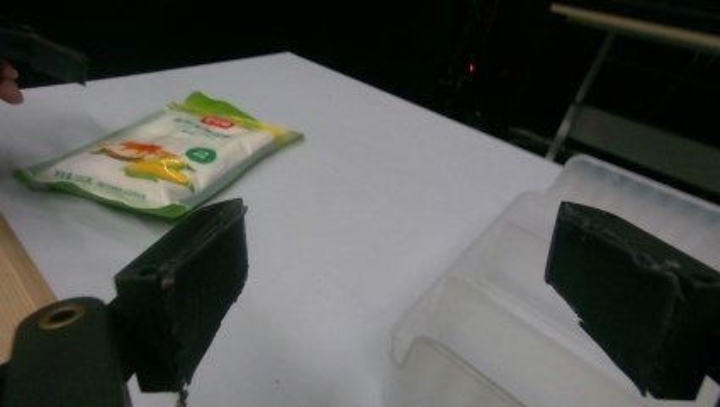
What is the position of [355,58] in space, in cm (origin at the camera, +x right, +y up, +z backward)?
(-1.7, 67.8, -172.5)

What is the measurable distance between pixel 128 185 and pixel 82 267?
0.215 ft

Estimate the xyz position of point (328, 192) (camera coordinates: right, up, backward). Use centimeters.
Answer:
(-3.0, 1.0, -36.3)

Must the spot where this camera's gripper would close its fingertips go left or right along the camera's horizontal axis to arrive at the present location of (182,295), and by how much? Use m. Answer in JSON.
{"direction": "left", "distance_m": 0.039}

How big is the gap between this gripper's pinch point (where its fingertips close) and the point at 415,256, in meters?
0.20

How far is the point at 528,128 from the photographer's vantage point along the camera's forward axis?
2.23m

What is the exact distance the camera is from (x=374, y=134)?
0.48m

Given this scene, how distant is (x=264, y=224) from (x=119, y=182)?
113mm

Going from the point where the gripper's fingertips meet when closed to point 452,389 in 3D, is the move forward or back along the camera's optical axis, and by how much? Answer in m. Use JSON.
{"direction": "forward", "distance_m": 0.034}

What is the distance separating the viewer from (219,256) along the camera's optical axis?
0.08 m

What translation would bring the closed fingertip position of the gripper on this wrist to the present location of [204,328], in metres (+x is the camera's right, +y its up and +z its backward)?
(-0.039, -0.018, 0.040)

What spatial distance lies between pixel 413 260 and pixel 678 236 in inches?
7.54

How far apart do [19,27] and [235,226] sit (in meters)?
0.34

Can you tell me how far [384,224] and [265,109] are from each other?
26.7cm

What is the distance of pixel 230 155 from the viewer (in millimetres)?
343

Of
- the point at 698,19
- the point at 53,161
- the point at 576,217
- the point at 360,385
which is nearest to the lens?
the point at 576,217

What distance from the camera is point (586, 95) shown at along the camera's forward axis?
1.64 meters

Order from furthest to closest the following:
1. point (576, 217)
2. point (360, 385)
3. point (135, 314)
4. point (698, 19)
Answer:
point (698, 19)
point (360, 385)
point (576, 217)
point (135, 314)

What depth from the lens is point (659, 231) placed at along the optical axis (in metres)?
0.27

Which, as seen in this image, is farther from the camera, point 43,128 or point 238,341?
point 43,128

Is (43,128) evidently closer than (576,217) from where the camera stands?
No

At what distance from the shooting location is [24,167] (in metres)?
0.33

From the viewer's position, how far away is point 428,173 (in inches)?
16.47

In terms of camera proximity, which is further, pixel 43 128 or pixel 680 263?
pixel 43 128

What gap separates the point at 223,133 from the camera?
378mm

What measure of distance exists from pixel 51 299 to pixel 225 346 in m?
0.12

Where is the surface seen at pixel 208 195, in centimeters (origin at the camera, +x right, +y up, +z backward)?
(-12.9, 0.6, -31.4)
